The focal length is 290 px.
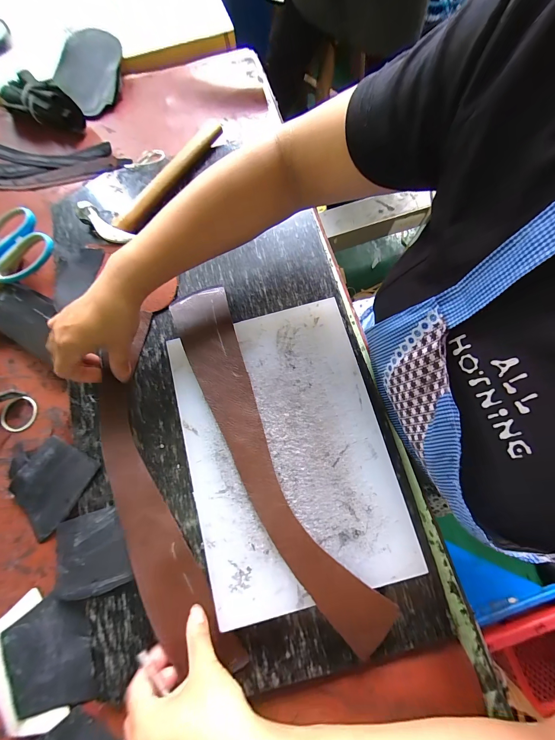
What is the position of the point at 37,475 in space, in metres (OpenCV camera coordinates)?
(-0.274, 0.121, 0.335)

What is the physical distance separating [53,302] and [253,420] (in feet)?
1.014

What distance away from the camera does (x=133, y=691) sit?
24.2 centimetres

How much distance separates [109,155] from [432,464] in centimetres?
60.4

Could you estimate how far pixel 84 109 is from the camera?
47.5 centimetres

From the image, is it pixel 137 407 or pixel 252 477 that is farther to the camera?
pixel 137 407

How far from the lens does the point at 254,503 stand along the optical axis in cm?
28.9

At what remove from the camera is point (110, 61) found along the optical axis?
19.60 inches

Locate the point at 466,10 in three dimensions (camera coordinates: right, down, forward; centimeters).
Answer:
(10.8, -20.6, 16.7)

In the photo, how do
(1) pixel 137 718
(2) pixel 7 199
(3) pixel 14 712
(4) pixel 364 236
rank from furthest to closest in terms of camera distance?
(4) pixel 364 236
(2) pixel 7 199
(3) pixel 14 712
(1) pixel 137 718

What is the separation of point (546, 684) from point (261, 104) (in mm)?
1162

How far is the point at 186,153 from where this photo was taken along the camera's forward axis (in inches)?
16.45

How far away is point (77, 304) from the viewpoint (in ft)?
0.935

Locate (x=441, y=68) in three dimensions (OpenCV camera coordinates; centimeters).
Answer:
(10.0, -18.4, 17.8)

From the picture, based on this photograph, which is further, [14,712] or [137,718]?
[14,712]

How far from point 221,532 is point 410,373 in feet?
0.768

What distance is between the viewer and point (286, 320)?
1.105ft

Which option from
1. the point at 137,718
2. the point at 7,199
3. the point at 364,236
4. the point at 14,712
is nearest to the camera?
the point at 137,718

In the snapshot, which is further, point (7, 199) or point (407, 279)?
point (7, 199)

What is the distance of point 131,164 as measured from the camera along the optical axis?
1.449ft

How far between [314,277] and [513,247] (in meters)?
0.234

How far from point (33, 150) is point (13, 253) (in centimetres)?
22.1

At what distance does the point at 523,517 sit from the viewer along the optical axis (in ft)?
0.691
